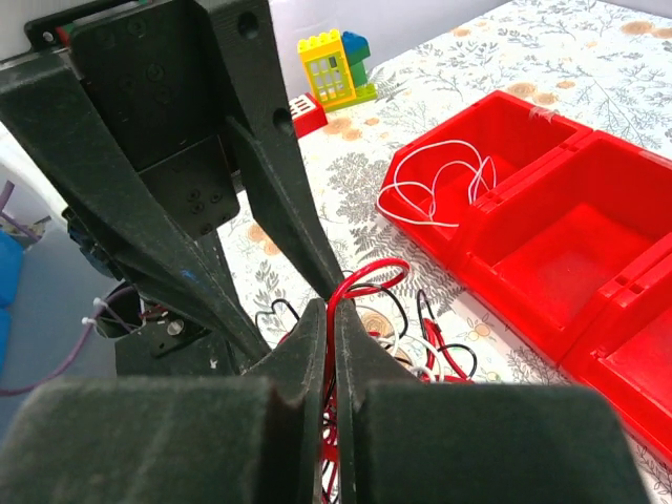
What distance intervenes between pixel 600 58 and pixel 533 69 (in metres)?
0.084

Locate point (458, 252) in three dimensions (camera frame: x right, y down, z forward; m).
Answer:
(0.108, -0.004, 0.367)

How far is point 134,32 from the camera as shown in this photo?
0.123m

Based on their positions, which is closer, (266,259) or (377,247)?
(377,247)

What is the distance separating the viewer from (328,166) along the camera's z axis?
0.577m

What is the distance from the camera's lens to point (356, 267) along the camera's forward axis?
0.448 m

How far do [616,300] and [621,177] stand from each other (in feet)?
0.495

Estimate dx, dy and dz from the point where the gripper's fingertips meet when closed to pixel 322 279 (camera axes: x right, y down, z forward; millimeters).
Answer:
(-4, -10, 15)

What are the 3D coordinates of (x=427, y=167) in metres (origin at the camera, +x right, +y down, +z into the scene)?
(0.100, -0.097, 0.449)

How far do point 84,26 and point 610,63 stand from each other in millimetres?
651

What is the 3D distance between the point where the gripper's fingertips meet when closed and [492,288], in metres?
0.235

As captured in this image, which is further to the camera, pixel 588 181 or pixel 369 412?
pixel 588 181

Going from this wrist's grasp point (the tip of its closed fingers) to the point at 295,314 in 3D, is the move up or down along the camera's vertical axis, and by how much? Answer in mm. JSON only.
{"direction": "down", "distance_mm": 41}

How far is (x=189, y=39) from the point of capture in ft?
0.444

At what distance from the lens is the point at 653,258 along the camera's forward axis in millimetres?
279

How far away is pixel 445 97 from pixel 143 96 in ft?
1.809

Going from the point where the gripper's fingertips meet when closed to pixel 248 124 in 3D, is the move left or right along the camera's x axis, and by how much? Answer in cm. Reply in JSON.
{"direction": "left", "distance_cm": 2.9}

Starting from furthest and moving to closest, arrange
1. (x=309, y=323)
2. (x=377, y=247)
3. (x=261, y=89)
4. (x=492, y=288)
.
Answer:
(x=377, y=247) > (x=492, y=288) > (x=261, y=89) > (x=309, y=323)

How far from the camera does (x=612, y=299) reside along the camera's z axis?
0.270 meters

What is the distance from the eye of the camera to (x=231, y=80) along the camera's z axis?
0.441ft

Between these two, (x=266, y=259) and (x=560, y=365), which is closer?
(x=560, y=365)

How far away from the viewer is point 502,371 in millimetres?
337

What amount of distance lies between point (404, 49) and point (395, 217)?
0.515 m

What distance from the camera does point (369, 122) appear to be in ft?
2.030

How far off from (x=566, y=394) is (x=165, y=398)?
0.032 metres

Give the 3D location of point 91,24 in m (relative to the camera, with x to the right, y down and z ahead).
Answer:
(-0.069, -0.066, 0.116)

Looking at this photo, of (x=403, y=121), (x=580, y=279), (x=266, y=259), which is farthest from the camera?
(x=403, y=121)
